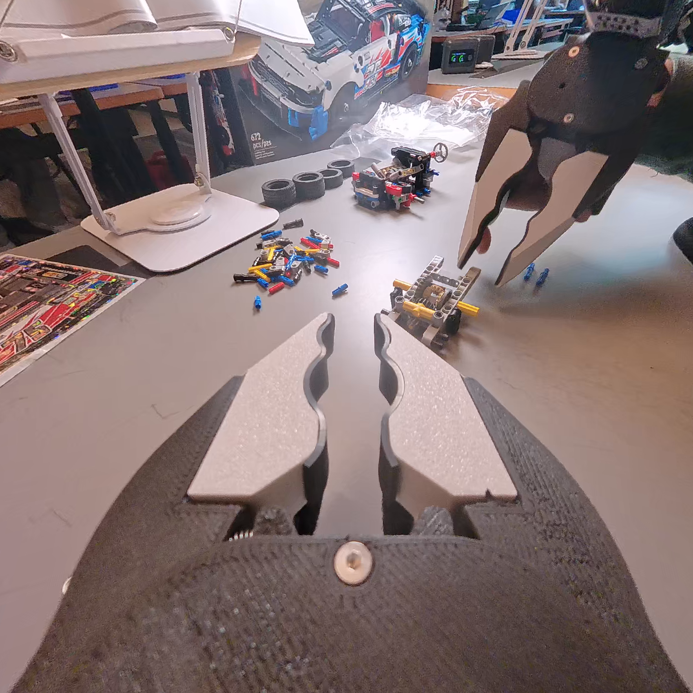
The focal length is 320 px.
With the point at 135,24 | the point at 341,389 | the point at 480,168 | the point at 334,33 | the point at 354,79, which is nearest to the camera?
the point at 341,389

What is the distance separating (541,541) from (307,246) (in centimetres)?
33.4

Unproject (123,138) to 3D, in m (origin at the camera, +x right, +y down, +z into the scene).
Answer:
(-0.886, -0.829, 1.293)

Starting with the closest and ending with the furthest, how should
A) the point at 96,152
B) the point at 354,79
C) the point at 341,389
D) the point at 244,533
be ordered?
the point at 244,533, the point at 341,389, the point at 354,79, the point at 96,152

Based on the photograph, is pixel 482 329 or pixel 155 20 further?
pixel 155 20

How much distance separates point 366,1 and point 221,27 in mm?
322

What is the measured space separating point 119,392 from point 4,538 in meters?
0.089

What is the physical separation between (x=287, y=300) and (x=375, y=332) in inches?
6.71

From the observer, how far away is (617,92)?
0.194m

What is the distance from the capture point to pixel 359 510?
0.159 m

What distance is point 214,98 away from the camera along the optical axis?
1.631 ft

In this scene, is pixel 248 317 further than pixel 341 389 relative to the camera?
Yes

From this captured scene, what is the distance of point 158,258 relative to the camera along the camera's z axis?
1.113 feet

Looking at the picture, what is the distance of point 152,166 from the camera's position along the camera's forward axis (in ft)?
5.714

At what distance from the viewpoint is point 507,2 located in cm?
293.1

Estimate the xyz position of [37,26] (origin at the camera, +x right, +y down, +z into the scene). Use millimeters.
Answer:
(-220, -228, 233)

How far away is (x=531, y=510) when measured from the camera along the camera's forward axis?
6.0 centimetres

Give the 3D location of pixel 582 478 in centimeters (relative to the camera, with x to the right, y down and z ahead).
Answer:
(12.3, 6.9, 16.1)

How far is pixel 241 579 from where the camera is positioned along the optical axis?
4.9 cm

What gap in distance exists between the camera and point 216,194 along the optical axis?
460 millimetres

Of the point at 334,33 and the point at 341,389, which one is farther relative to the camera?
the point at 334,33
